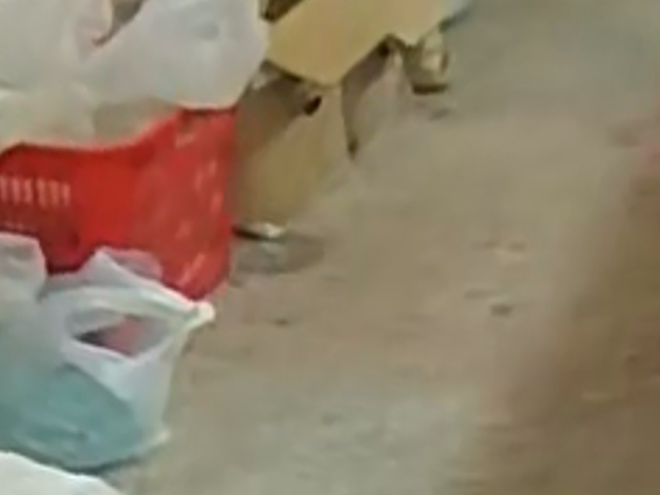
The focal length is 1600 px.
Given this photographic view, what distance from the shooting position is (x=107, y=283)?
5.939 ft

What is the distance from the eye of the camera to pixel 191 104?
88.30 inches

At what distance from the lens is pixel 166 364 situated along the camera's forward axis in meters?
1.84

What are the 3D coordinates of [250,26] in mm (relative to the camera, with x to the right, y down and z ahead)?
(-116, -319, 2330)

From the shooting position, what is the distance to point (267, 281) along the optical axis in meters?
2.36

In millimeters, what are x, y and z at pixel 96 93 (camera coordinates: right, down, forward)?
(-306, -202, 2107)

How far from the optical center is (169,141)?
2.09 metres

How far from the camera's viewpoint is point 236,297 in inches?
90.81

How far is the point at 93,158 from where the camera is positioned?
207.7 centimetres

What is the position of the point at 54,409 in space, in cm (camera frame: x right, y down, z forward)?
(-30.4, 17.9, 176.2)

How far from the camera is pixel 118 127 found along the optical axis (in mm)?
2073

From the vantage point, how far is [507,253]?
221.6cm
